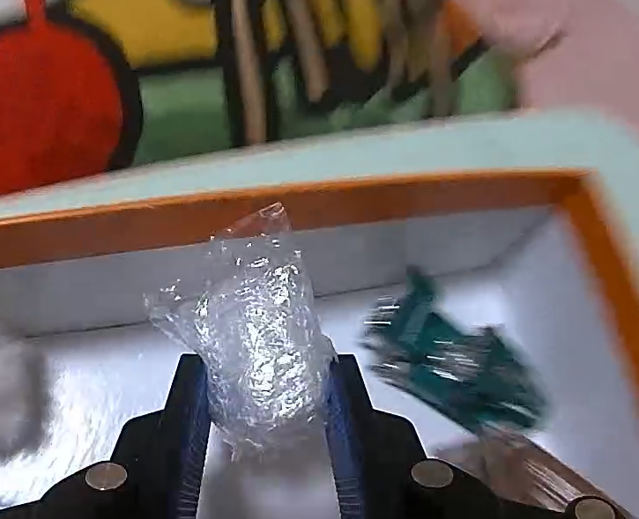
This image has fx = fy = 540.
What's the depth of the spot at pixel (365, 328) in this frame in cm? Depth: 17.9 centimetres.
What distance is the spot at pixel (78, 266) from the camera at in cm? Roughly 11.9 centimetres from the viewpoint.
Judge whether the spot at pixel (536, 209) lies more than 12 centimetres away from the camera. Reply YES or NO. YES
